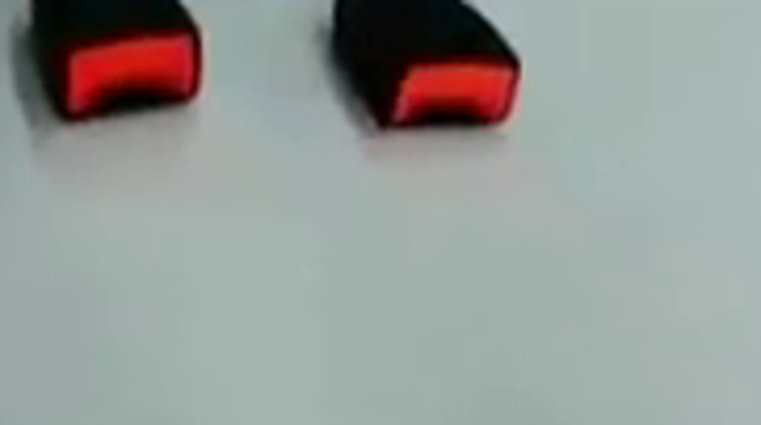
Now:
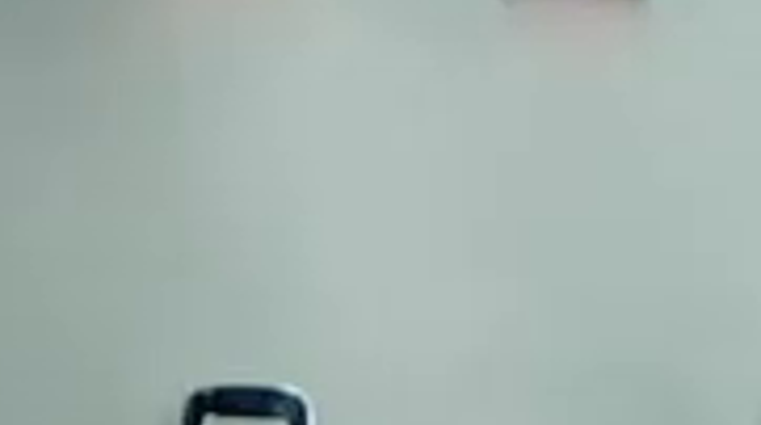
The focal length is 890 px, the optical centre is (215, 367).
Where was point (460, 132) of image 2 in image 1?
[341, 286]
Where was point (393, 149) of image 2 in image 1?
[286, 310]
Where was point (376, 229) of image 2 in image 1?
[279, 385]
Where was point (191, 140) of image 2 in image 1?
[114, 320]
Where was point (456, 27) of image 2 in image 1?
[330, 184]
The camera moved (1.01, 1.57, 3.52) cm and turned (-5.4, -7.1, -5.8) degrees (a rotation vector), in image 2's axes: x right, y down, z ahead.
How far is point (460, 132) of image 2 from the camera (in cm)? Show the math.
Same point in image 1: (341, 286)
Lens distortion: too large to triangulate
Depth ≈ 19.8 cm
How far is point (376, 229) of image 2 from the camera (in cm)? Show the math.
Same point in image 1: (279, 385)
Lens distortion: small
Without the rotation = (279, 385) rotated by (5.4, 7.1, 5.8) degrees = (394, 313)
Parallax in y = 313 - 229 = 84 px
Pixels from centre = 313 - 367 = -54 px
Depth = (focal length · move down - pixels from centre · move ahead) / parallax = (890 · 1.57 - (-54) · 3.52) / 84 = (1397.3 - (-190.08)) / 84 = 1587.38 / 84 = 18.9 cm
